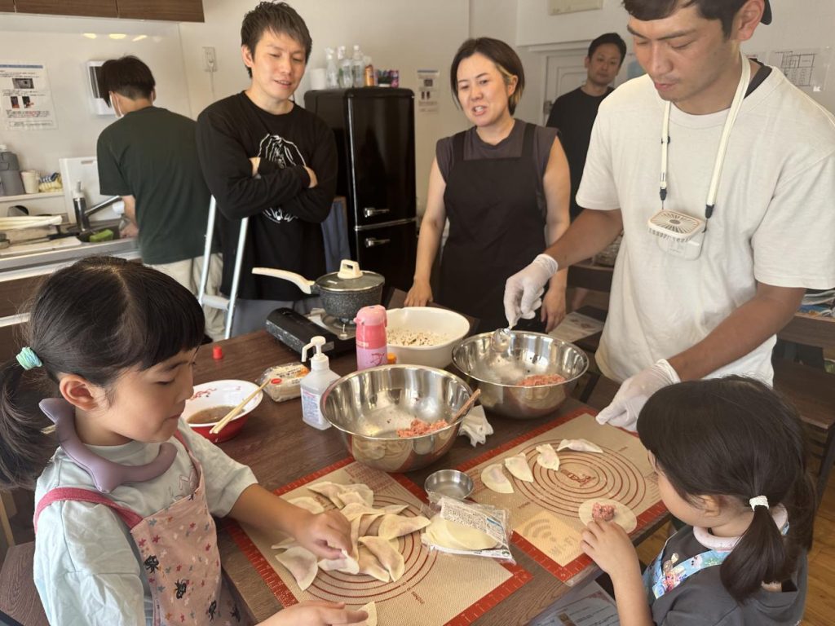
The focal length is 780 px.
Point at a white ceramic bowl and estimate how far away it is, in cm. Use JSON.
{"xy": [430, 325], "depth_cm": 193.7}
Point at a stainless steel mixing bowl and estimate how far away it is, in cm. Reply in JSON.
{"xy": [393, 412], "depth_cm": 158.3}
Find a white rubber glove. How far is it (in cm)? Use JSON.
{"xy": [637, 394], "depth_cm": 141.8}
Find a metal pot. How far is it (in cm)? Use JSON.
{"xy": [337, 288], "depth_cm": 182.3}
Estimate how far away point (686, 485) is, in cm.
120.2
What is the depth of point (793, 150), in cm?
145.8
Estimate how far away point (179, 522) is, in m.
1.208
